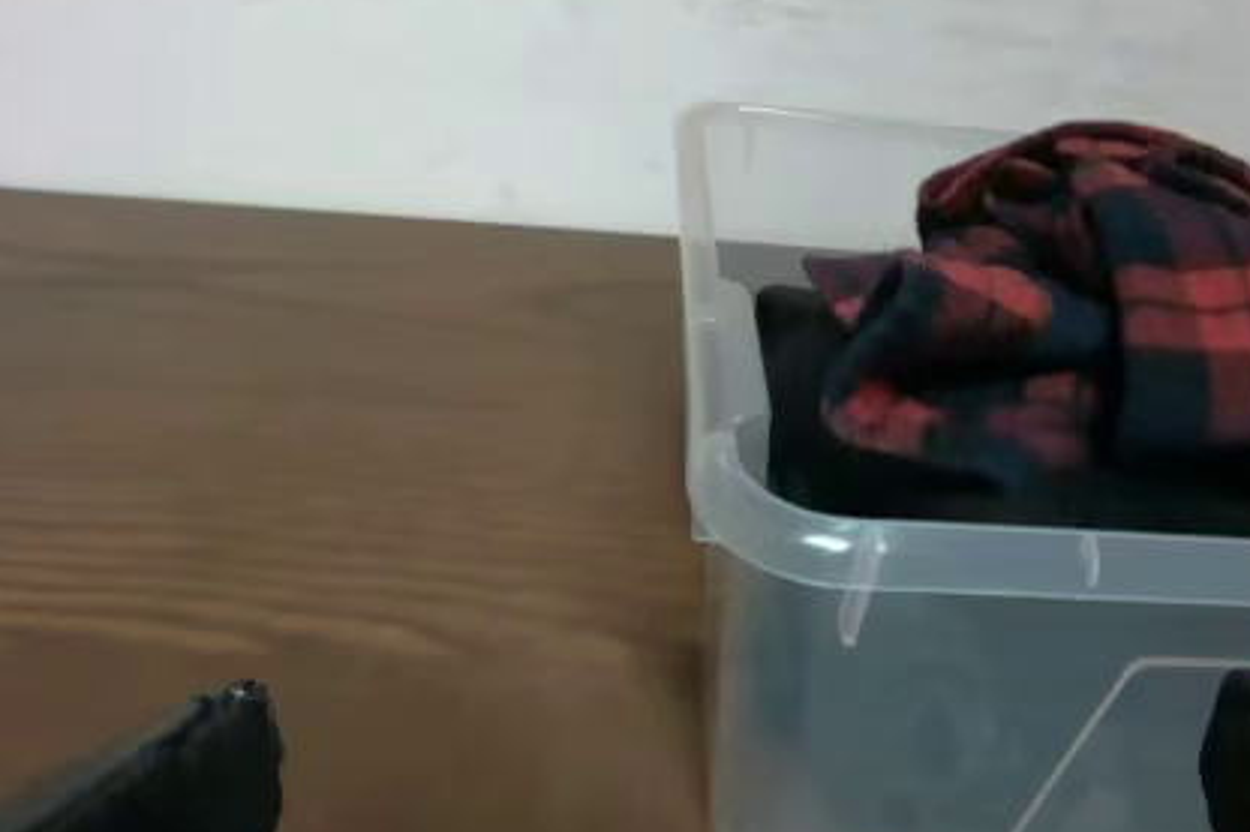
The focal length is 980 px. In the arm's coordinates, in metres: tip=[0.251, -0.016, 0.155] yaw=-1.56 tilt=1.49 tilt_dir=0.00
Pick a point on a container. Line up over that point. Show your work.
Container: at (1017, 707)
Where the gripper would land: below the image
Error right in the image ≈ 0.079 m
Error up in the image ≈ 0.086 m
Image right, in the arm's axes = (cos(yaw), sin(yaw)) = (cos(-1.56), sin(-1.56)) = (0.011, -1.000)
Image up, in the arm's axes = (-sin(yaw), cos(yaw)) = (1.000, 0.011)
Move = error right × image right + error up × image up = 0.079 × (0.011, -1.000) + 0.086 × (1.000, 0.011) = (0.087, -0.078) m
New position = tip + move = (0.251, -0.016) + (0.087, -0.078) = (0.338, -0.094) m
Length of the move = √(0.087² + (-0.078)²) = 0.117 m
Already lined up (within 0.02 m)? 0.117 ≥ 0.02, so no
